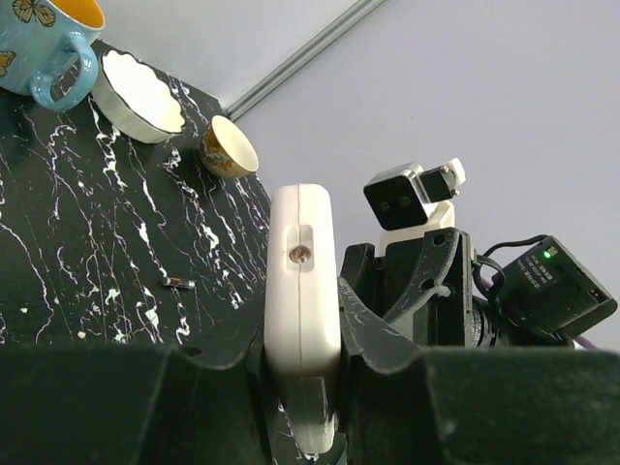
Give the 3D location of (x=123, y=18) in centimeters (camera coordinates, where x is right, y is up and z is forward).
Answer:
(-29.0, 33.5, 57.6)

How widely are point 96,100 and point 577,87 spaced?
785mm

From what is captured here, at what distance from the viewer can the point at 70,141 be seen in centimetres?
43.0

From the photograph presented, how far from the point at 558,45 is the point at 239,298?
71.7cm

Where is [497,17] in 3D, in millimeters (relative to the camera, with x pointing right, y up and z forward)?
(356, 417, 714)

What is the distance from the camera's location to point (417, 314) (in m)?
0.206

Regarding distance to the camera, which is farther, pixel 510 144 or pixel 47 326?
pixel 510 144

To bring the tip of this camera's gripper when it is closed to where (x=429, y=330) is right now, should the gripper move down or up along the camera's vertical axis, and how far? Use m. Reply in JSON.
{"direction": "down", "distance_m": 0.034}

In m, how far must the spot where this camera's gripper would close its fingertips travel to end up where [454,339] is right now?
0.109

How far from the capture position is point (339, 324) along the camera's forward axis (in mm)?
88

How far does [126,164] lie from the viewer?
0.492 meters

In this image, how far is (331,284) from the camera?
90 mm

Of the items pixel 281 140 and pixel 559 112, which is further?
pixel 281 140

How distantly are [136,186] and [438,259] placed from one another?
0.410 m

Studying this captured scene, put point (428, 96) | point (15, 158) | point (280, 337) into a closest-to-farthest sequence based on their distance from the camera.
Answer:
point (280, 337) → point (15, 158) → point (428, 96)

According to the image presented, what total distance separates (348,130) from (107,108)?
1.599 ft

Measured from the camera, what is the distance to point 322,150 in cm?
84.9

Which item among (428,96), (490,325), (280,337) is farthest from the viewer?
(428,96)

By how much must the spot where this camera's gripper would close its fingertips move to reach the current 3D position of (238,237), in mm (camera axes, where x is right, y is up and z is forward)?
(-120, 16, 485)

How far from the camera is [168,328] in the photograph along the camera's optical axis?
1.348ft

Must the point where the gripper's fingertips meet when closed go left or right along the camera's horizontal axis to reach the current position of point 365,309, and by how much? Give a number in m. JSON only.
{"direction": "right", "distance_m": 0.017}

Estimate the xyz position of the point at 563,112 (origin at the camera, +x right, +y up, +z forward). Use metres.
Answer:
(0.456, 0.223, 0.677)

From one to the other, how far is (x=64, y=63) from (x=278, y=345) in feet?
1.448

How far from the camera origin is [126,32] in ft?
1.967

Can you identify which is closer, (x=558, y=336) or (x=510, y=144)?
(x=558, y=336)

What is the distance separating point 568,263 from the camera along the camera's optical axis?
0.811 ft

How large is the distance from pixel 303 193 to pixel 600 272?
75.8cm
